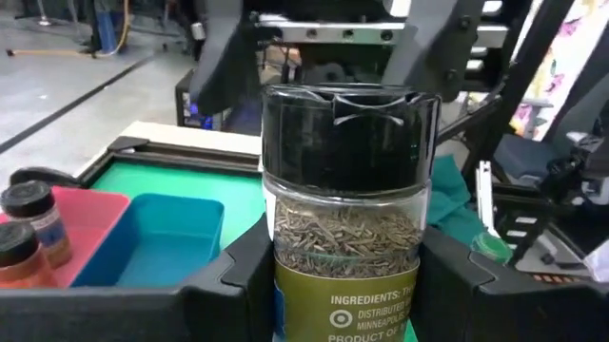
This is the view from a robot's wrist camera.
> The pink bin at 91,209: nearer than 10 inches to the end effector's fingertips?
no
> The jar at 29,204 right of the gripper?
no
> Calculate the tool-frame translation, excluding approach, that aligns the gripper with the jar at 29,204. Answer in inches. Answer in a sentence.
The sideways and vertical offset from the gripper's axis to the jar at 29,204 is 12.3 inches left and 3.5 inches down.
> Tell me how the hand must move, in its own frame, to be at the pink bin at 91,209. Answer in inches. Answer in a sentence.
It's 12.2 inches left, 5.3 inches down and 11.1 inches forward.
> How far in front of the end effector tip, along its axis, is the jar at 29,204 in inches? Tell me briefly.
8.0 inches from the fingertips.
